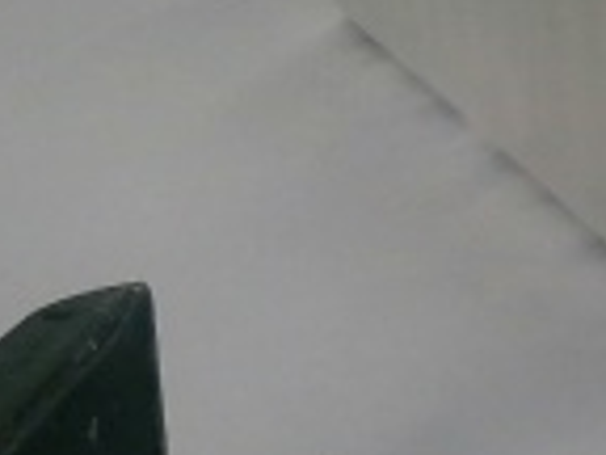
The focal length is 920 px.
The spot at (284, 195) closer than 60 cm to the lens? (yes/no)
yes

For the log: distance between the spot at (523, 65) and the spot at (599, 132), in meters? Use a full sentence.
Going straight from the spot at (523, 65) to the spot at (599, 132) covers 0.029 m.

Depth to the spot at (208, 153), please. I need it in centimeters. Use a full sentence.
The range from the camera to the spot at (208, 153) is 28.3 cm.

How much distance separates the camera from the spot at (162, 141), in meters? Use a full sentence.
The camera sees the spot at (162, 141) at a depth of 0.293 m.

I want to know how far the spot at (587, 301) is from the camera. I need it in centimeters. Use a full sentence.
The z-distance from the camera to the spot at (587, 301) is 20.7 cm.

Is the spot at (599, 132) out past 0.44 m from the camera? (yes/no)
no

